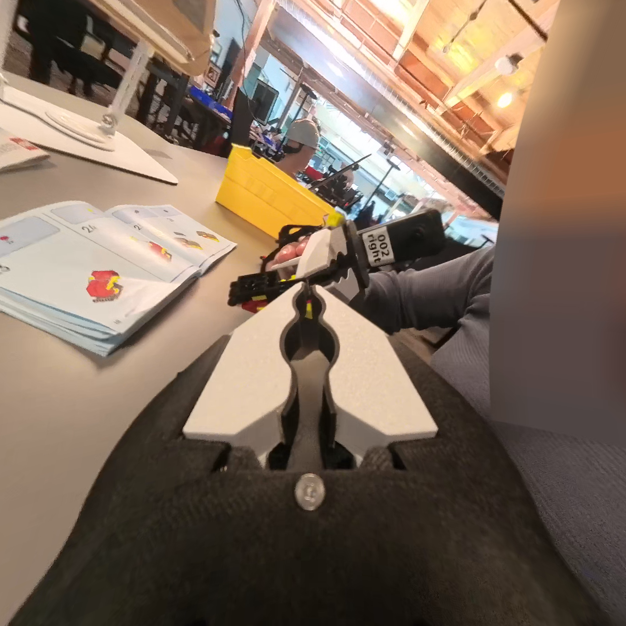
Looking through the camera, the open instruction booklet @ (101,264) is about 7.2 in away.
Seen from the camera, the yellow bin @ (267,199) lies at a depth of 19.4 in.
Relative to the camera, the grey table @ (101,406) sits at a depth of 5.1 in.
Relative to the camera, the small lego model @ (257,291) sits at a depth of 5.8 in.
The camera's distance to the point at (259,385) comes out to 3.0 in.
